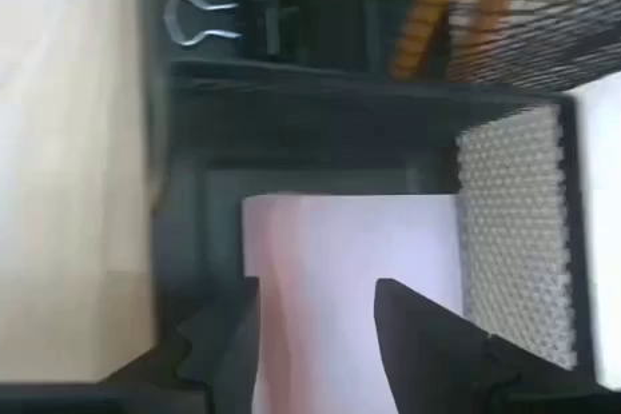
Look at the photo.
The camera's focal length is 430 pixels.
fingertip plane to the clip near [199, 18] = 5.5 cm
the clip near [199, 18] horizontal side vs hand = left
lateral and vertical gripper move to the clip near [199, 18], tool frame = 3.5 cm left / 7.2 cm up
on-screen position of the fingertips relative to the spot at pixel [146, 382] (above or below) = above
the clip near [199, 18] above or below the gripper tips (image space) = above
